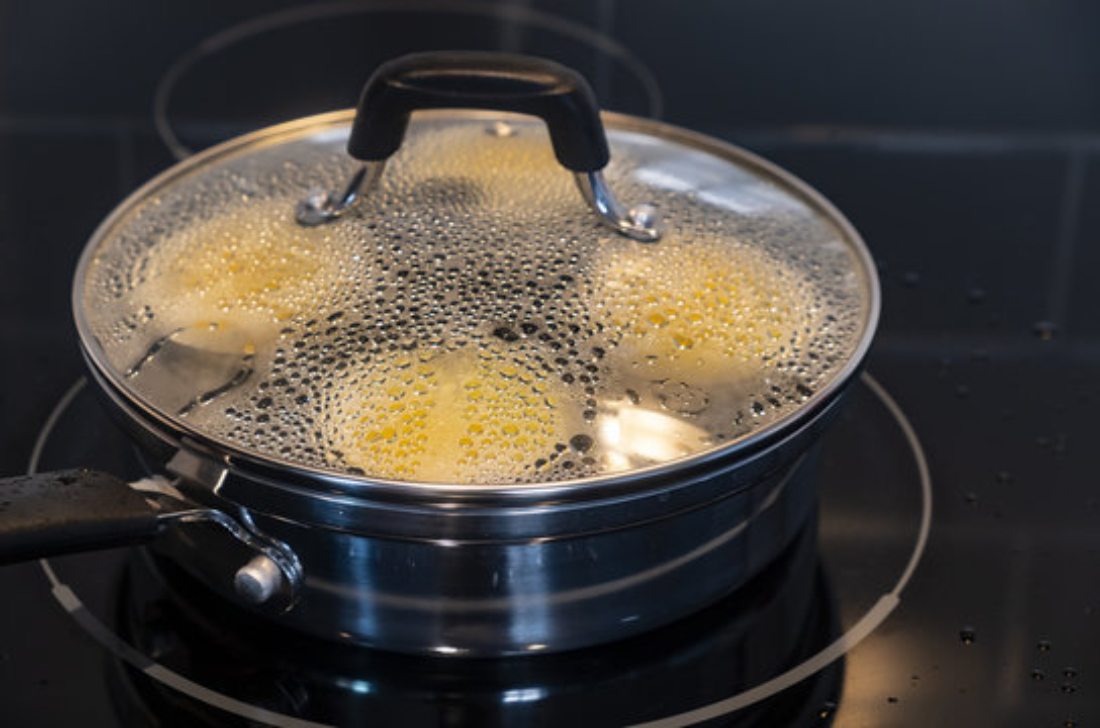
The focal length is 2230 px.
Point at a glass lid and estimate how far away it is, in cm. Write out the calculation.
Position in the image: (476, 300)
Edges: (75, 300), (876, 306)
Apparent size = sqrt((876 - 75)**2 + (306 - 300)**2) = 801 px
Real size ~ 24.5 cm
Distance from the camera = focal length * real size / apparent size = 2230 * 24.5 / 801 = 68.2 cm
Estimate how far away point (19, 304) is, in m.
0.831
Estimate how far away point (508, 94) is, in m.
0.672
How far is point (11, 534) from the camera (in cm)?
60.4
